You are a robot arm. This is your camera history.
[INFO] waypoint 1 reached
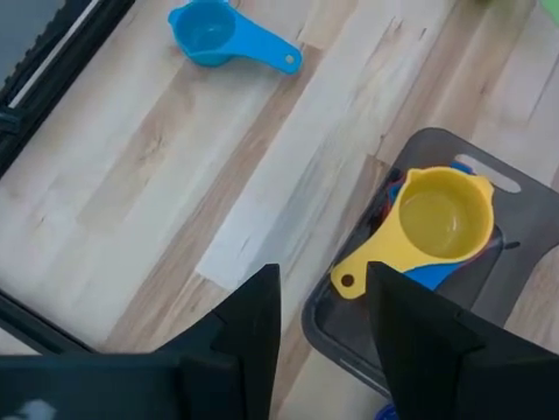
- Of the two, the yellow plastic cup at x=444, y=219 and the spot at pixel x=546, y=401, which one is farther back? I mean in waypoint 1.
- The farther one is the yellow plastic cup at x=444, y=219.
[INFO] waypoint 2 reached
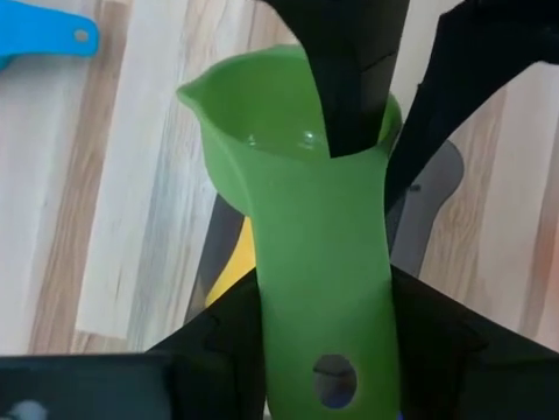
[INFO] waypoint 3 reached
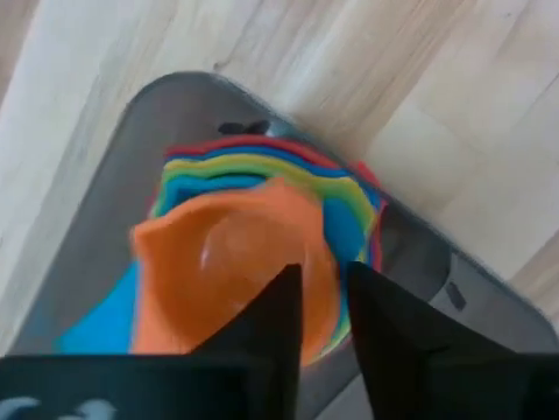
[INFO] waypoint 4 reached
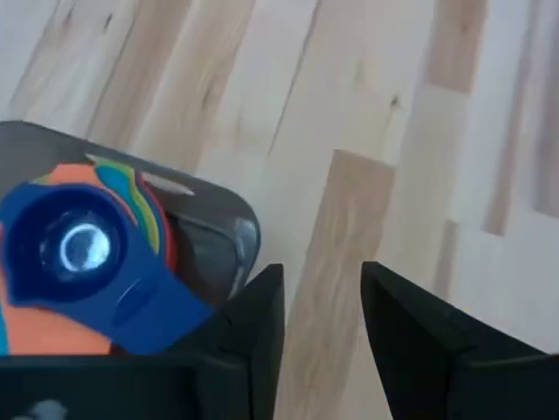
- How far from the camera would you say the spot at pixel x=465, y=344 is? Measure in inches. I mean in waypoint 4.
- It's roughly 2.3 inches from the lens.
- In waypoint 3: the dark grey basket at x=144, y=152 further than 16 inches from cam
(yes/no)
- no
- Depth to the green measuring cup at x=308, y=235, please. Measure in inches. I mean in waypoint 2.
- Around 3.6 inches.
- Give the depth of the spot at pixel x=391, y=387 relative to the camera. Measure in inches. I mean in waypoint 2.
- 3.3 inches, roughly.
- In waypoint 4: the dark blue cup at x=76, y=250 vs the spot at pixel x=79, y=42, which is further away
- The spot at pixel x=79, y=42 is the farther one.
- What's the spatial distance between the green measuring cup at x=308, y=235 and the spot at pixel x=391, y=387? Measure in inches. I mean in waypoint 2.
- Just about 1.6 inches.
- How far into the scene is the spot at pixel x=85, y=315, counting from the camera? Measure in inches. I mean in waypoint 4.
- Looks like 6.3 inches.
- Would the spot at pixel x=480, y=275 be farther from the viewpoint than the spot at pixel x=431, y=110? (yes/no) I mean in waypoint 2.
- yes
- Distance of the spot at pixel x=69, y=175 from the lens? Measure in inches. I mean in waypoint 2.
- The spot at pixel x=69, y=175 sits about 12.3 inches away.
